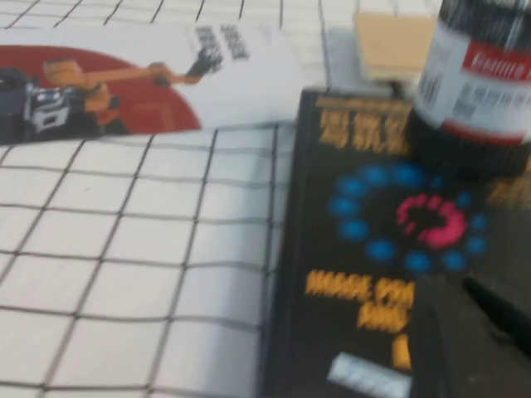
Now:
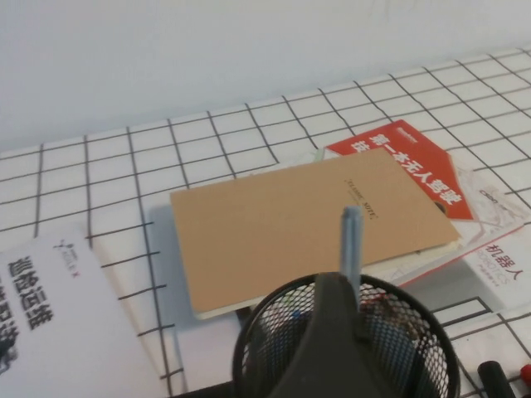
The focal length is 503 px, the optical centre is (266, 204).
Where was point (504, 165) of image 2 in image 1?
out of view
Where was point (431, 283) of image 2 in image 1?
out of view
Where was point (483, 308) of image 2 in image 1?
out of view
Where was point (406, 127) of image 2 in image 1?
out of view
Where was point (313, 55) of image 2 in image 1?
out of view
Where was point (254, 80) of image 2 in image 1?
out of view
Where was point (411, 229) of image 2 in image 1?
out of view
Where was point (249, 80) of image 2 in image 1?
out of view
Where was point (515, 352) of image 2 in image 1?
out of view
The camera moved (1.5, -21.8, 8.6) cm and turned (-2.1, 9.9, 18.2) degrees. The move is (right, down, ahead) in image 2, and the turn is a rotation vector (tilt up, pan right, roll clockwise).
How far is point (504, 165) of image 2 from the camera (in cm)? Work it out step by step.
Same point in image 1: out of view, so can't triangulate
Estimated depth ≈ 50.1 cm
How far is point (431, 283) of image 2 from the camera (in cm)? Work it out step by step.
Same point in image 1: out of view, so can't triangulate
Estimated depth ≈ 39.2 cm
